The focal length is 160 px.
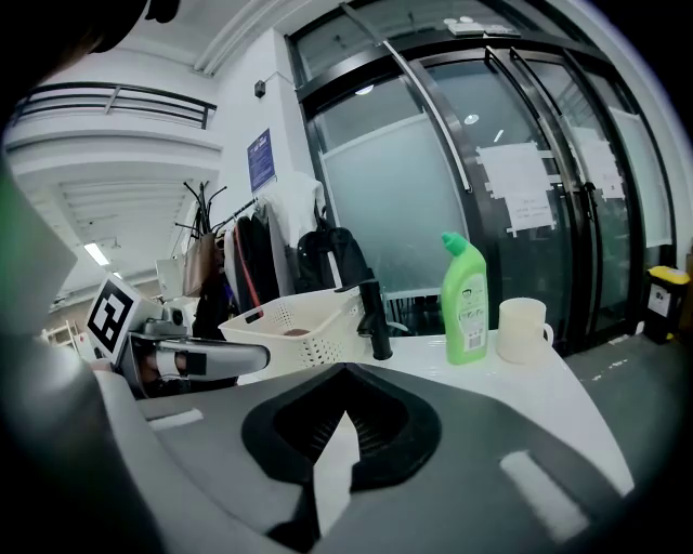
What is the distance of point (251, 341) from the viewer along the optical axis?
0.289 meters

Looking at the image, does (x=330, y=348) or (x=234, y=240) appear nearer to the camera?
(x=330, y=348)

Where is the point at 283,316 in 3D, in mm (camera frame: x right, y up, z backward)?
(-235, -131, -577)

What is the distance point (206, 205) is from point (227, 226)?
259 mm

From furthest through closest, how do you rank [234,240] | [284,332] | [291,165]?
[291,165]
[234,240]
[284,332]

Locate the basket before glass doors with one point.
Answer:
[521, 183]

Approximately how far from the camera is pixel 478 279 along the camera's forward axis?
0.226 m

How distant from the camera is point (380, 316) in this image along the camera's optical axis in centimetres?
33.3

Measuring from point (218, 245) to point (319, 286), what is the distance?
0.817 m

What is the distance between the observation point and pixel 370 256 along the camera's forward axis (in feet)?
3.946

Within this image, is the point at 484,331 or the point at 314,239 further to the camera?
the point at 314,239

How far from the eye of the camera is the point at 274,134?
0.912 m

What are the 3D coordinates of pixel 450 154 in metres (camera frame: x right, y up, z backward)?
(0.622, 0.760, -0.735)

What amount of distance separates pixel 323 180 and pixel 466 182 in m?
1.010

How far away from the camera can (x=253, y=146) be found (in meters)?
1.021

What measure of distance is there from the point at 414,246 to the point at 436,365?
0.917m

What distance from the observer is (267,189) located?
34.41 inches

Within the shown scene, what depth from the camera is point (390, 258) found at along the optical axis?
1.142 metres
